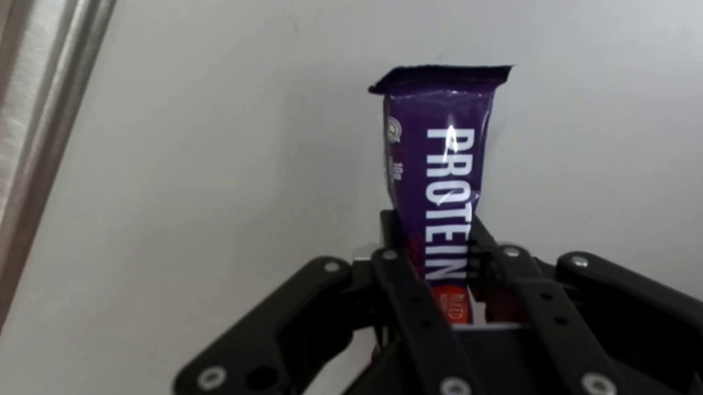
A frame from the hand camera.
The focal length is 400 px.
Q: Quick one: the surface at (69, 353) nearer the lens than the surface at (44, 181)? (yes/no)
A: No
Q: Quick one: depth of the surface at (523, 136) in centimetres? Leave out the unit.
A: 18.9
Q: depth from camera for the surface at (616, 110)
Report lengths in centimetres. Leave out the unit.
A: 18.6
